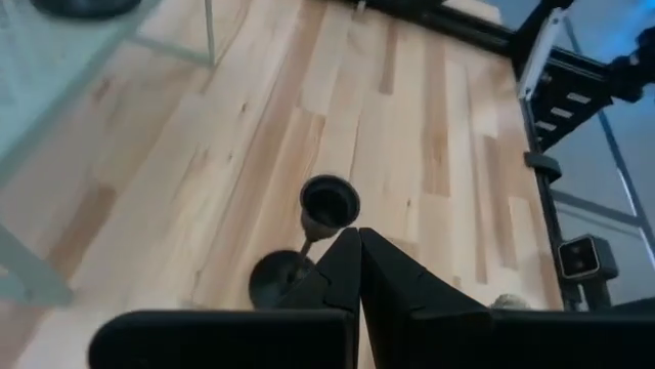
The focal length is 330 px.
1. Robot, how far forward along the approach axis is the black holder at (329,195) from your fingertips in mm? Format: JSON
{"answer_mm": 73}
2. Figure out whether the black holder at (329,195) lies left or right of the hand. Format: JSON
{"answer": "left"}
